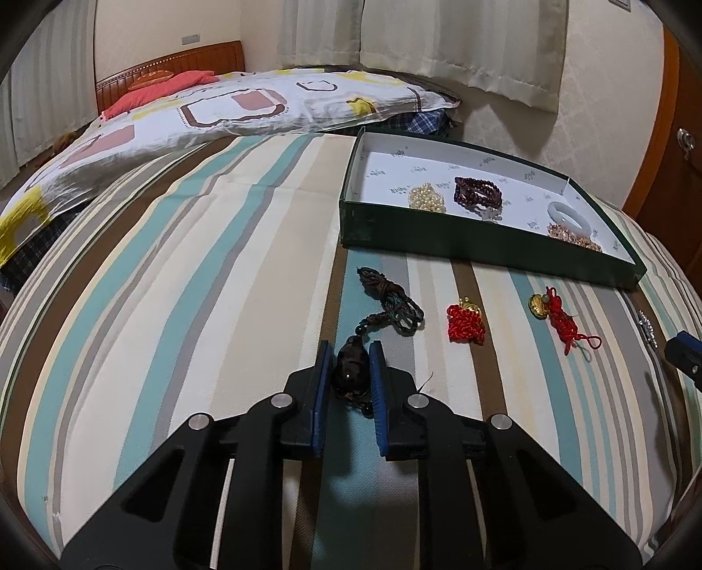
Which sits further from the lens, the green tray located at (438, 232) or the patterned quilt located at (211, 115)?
The patterned quilt is the farther one.
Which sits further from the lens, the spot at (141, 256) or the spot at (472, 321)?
The spot at (141, 256) is the farther one.
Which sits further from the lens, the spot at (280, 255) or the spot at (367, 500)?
The spot at (280, 255) is the farther one.
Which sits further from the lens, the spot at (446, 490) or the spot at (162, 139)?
The spot at (162, 139) is the farther one.
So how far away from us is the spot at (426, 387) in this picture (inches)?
It's 4.7 inches away.
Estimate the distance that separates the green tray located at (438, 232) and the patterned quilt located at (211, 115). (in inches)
It's about 22.6 inches.
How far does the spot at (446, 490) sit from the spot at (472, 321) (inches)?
Best guess: 4.2 inches.
